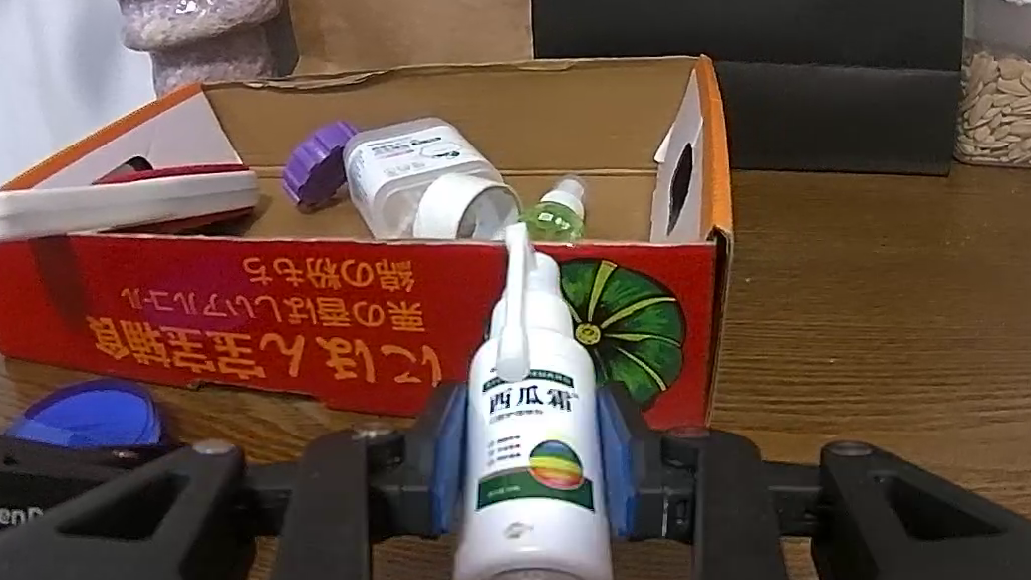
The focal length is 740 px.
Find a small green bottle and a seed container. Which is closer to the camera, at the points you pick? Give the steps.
Small green bottle: at (556, 210), depth ≈ 31.6 cm
Seed container: at (1028, 81), depth ≈ 36.5 cm
Comparison: 31.6 < 36.5
Closer: small green bottle
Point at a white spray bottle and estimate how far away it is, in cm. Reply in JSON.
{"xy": [536, 451], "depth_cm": 11.3}
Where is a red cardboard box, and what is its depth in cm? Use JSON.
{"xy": [331, 312], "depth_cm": 22.4}
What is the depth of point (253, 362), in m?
0.243
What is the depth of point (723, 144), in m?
0.257
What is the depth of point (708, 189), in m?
0.229
